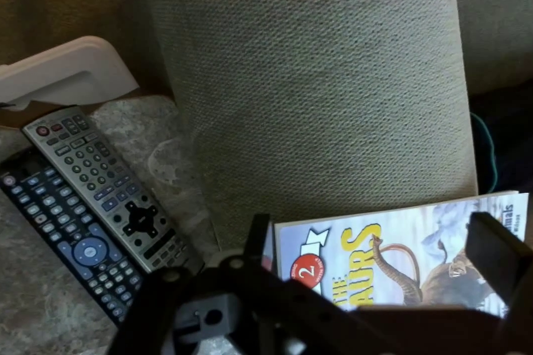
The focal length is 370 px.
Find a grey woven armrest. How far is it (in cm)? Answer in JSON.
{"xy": [320, 106], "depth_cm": 24.9}
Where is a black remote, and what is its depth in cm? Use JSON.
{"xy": [72, 230], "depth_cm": 30.2}
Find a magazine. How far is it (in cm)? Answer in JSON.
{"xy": [405, 250], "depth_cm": 28.5}
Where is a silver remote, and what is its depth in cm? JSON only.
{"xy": [111, 181], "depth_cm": 31.2}
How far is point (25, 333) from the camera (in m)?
0.341
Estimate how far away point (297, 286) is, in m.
0.096
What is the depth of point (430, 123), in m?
0.285
